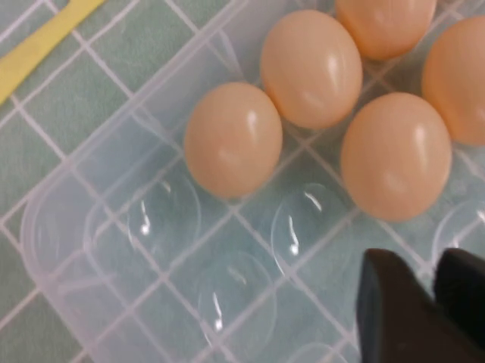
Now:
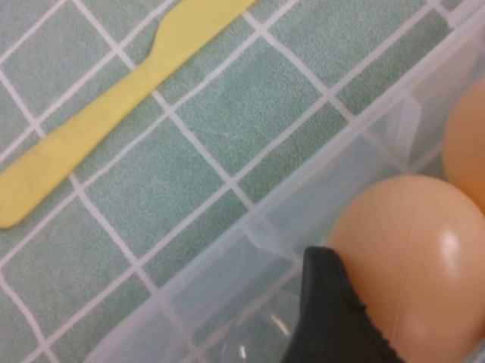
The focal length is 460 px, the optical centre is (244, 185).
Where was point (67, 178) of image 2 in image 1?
[8, 98]
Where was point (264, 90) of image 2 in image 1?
[156, 29]
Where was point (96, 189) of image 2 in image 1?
[32, 105]
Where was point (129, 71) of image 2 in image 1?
[54, 15]
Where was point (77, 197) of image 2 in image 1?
[18, 112]
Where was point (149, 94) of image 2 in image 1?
[70, 33]
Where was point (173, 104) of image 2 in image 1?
[88, 40]
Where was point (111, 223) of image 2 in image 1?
[45, 131]
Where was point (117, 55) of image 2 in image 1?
[43, 2]
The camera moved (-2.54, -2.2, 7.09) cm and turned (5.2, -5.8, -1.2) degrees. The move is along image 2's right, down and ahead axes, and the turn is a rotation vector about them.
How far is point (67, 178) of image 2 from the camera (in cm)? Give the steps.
Match in image 1: (8, 98)
Lens distortion: small
Corrected for the turn = (8, 98) rotated by (-5.2, 5.8, 1.2) degrees = (68, 139)
Disparity in y = 139 - 178 = -39 px
Pixels from centre = 139 - 185 = -46 px
Depth = (focal length * move down - pixels from centre * move ahead) / disparity = (460 * (-2.2) - (-46) * 7.09) / (-39) = (-1012 - (-326.14)) / (-39) = -685.86 / (-39) = 17.6 cm
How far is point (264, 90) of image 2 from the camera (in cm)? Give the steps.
Match in image 1: (156, 29)
Lens distortion: small
Corrected for the turn = (156, 29) rotated by (-5.2, 5.8, 1.2) degrees = (208, 75)
Disparity in x = 208 - 264 = -56 px
Pixels from centre = 208 - 244 = -36 px
Depth = (focal length * move right - pixels from centre * move ahead) / disparity = (460 * (-2.54) - (-36) * 7.09) / (-56) = (-1168.4 - (-255.24)) / (-56) = -913.16 / (-56) = 16.3 cm
